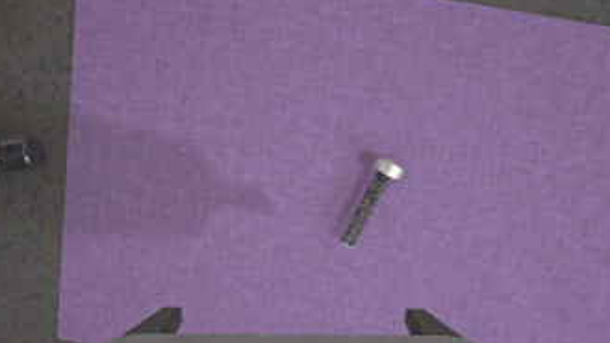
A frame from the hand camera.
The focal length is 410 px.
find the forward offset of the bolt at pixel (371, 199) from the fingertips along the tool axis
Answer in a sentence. The bolt at pixel (371, 199) lies ahead of the gripper tips, along the gripper axis, by 9.4cm.
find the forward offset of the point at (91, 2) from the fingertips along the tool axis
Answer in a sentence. The point at (91, 2) lies ahead of the gripper tips, along the gripper axis, by 12.5cm.
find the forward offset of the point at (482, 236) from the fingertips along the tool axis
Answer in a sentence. The point at (482, 236) lies ahead of the gripper tips, along the gripper axis, by 10.1cm.
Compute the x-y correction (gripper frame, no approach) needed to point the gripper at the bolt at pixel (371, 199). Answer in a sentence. The planar move that aligns the end effector with the bolt at pixel (371, 199) is 4.6cm to the right and 2.5cm up.
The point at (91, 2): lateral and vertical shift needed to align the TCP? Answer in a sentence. Depth aside, aligning with the point at (91, 2) needs a move of 12.2cm to the left and 14.1cm up.
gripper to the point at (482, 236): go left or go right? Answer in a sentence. In this image, the point at (482, 236) sits on the gripper's right.
